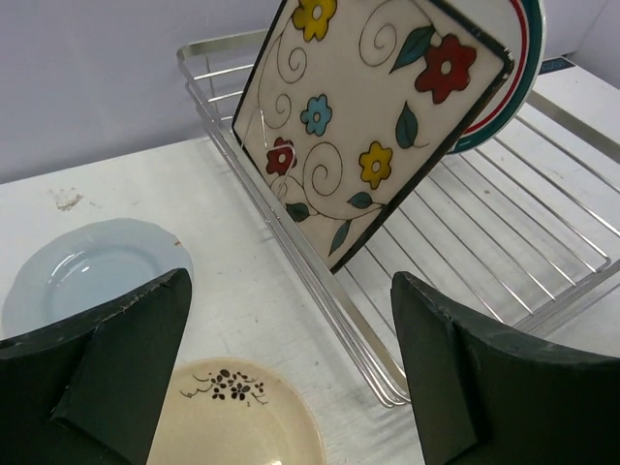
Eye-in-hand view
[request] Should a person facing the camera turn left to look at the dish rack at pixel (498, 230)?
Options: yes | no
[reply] yes
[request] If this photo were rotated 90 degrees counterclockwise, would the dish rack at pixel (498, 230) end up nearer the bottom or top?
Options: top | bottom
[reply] top
